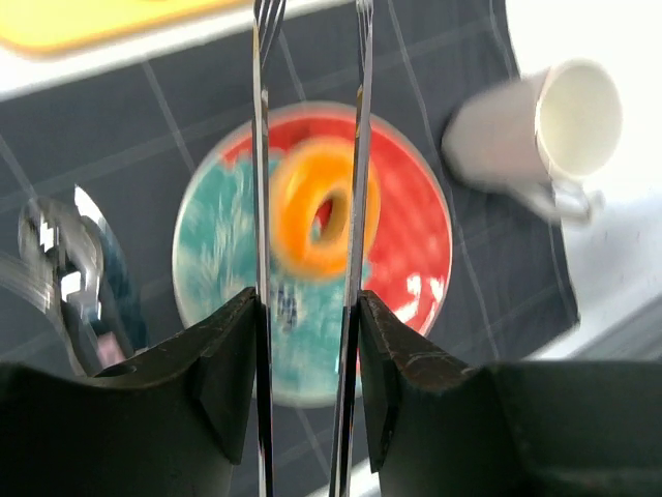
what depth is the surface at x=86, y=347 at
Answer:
26.7 centimetres.
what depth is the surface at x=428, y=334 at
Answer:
36.5 centimetres.
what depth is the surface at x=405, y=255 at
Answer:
33.7 centimetres.
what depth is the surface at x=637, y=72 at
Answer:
42.3 centimetres.
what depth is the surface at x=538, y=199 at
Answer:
32.7 centimetres.
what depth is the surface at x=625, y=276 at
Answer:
45.0 centimetres.
